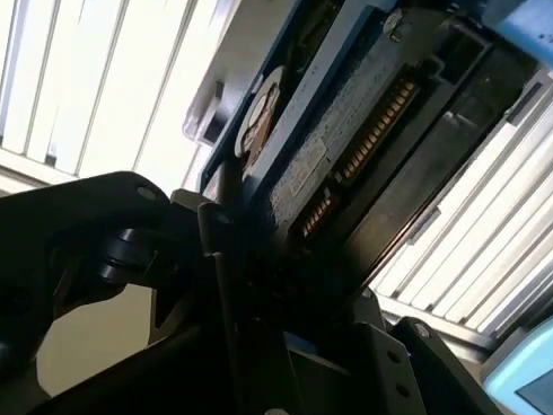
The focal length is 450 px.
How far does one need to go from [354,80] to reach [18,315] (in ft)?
0.288

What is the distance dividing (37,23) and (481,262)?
0.395 m

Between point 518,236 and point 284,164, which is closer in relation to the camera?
point 284,164

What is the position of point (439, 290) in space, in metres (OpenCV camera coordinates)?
(0.150, 0.077, 0.414)

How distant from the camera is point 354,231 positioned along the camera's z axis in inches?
4.00

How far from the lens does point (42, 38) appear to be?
0.967ft

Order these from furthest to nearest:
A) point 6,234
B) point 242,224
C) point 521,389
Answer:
point 521,389
point 242,224
point 6,234

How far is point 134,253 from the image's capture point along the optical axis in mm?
97

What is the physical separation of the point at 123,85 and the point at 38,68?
58 millimetres

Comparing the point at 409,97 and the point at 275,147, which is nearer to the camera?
the point at 409,97

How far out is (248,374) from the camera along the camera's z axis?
0.225 ft

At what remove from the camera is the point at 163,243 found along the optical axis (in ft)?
0.326

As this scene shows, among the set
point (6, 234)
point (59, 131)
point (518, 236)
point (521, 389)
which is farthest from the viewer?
point (521, 389)

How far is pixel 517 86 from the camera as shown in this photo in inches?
3.40

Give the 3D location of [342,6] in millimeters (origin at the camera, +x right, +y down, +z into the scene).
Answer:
(19, -58, 134)

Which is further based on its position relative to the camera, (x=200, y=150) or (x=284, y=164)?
(x=200, y=150)

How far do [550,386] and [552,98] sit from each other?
271mm

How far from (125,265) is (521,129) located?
13.35 inches

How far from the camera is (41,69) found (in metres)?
0.304

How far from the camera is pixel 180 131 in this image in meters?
0.330

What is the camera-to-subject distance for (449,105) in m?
0.089

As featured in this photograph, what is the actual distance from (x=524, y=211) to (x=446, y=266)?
77 millimetres

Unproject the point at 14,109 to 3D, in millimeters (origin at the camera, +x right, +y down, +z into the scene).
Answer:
(-190, -71, 315)
